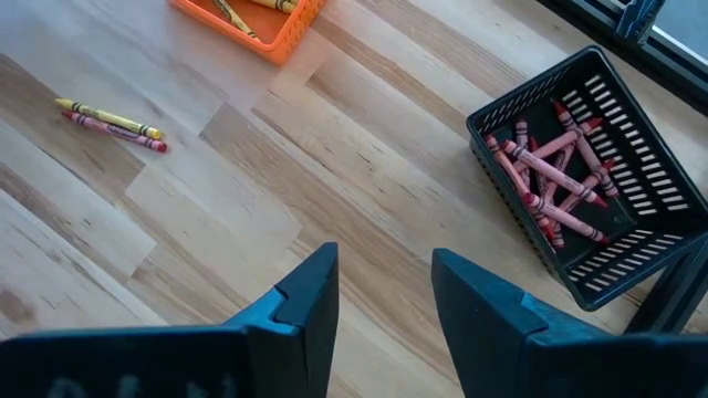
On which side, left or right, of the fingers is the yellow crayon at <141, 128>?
left
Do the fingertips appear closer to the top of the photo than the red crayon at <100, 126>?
no
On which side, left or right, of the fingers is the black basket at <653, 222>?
right
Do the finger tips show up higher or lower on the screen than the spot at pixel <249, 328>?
higher
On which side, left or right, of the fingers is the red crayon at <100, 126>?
left
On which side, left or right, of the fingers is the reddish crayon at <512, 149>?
right
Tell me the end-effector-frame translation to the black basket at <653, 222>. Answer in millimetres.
217 mm to the right; 58 mm down; 158 mm forward
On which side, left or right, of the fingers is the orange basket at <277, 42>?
left
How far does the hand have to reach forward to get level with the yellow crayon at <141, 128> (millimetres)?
203 mm
